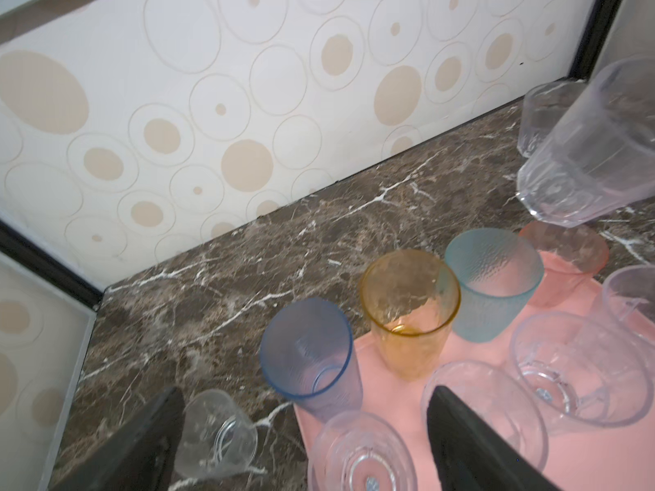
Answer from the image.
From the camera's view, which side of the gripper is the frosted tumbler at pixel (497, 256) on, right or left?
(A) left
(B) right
(B) right
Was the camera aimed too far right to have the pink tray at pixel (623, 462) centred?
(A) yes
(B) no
(B) no
